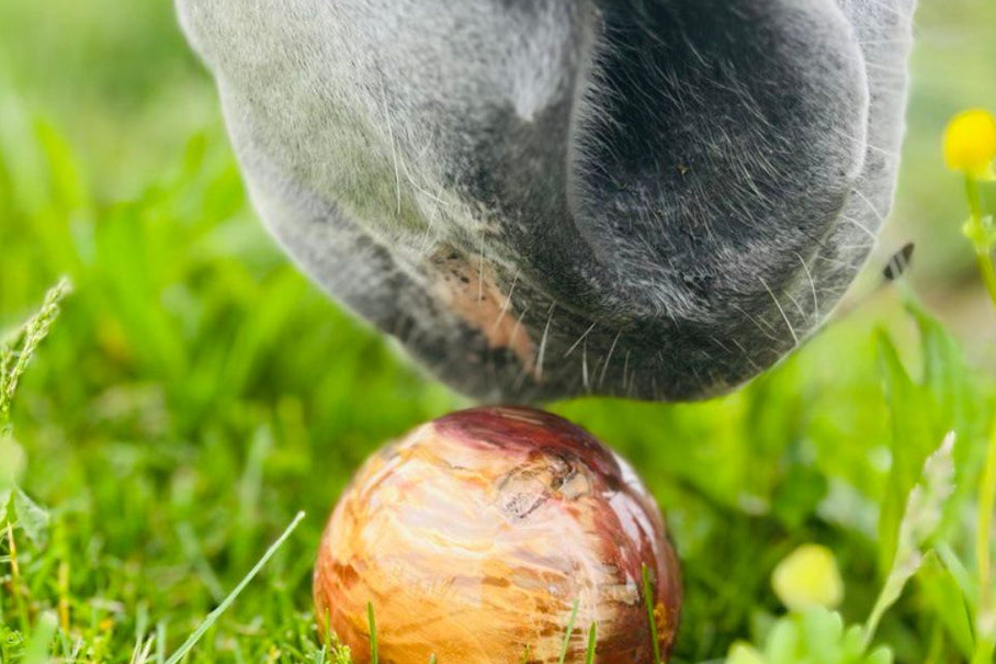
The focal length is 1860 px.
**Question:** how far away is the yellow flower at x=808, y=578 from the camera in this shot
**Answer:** In camera coordinates, the yellow flower at x=808, y=578 has a depth of 298 mm.

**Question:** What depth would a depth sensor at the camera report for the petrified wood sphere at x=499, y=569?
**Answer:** The camera is separated from the petrified wood sphere at x=499, y=569 by 364 mm.

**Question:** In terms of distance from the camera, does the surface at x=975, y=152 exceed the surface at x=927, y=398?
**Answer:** No

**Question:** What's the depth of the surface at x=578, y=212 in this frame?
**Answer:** The depth at the surface at x=578, y=212 is 323 mm.

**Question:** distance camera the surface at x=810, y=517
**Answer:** The camera is separated from the surface at x=810, y=517 by 486 mm.

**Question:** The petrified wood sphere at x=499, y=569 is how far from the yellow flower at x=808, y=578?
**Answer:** The distance of the yellow flower at x=808, y=578 from the petrified wood sphere at x=499, y=569 is about 81 mm.

